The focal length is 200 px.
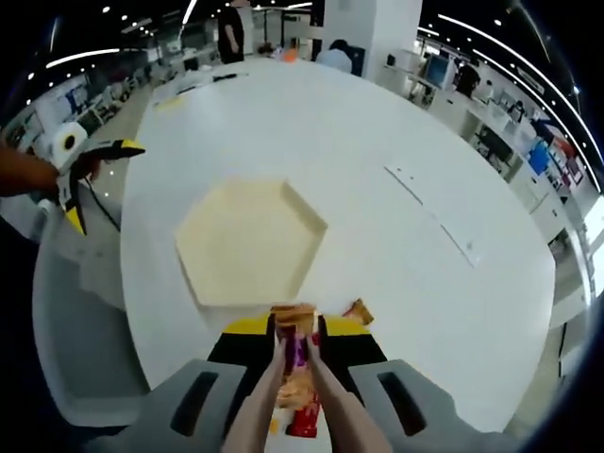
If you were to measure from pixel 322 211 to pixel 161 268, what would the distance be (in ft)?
0.92

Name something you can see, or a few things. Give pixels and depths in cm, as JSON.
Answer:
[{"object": "cream hexagonal tray", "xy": [247, 243], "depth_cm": 28.7}, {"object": "broad white round bench", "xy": [377, 123], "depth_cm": 54.1}]

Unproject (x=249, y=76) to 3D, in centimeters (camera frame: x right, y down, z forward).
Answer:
(-26.7, -82.2, 83.8)

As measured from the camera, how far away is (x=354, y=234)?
309 mm

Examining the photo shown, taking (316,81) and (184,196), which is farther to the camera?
(316,81)

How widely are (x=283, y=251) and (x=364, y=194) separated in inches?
7.45

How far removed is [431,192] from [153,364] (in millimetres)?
610

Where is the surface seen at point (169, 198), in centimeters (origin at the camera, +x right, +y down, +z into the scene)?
(-25.9, -5.9, 33.9)

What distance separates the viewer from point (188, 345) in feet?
0.67

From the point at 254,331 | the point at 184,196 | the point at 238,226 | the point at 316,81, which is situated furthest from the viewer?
the point at 316,81

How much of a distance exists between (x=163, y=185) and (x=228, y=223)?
211 mm

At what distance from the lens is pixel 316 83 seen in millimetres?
754

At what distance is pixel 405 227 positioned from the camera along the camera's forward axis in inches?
12.61

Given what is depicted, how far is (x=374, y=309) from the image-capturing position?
24.4cm

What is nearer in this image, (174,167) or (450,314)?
(450,314)

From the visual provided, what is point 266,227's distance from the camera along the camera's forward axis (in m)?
0.30

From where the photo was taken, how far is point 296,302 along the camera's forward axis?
248 mm

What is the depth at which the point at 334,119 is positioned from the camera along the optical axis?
52.6 cm
